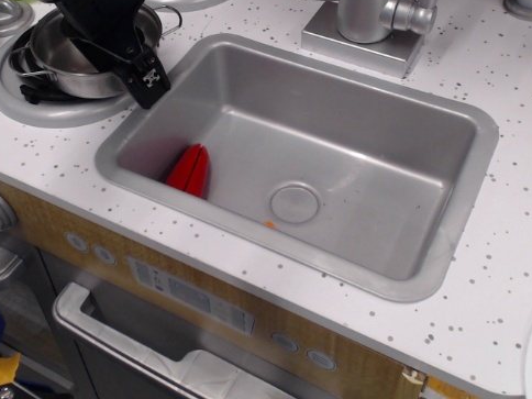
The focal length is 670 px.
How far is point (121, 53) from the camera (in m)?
0.417
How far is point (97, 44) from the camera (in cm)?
42.7
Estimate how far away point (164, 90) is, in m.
0.472
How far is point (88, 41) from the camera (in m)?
0.435
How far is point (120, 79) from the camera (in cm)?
43.6
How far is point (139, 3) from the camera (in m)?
0.438
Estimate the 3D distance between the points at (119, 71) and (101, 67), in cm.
7.7
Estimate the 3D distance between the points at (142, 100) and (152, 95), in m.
0.014
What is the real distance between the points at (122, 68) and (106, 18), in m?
0.034
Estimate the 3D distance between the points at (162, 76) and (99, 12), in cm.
6.1
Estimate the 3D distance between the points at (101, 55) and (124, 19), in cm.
7.1
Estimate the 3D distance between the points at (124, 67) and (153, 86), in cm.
3.7
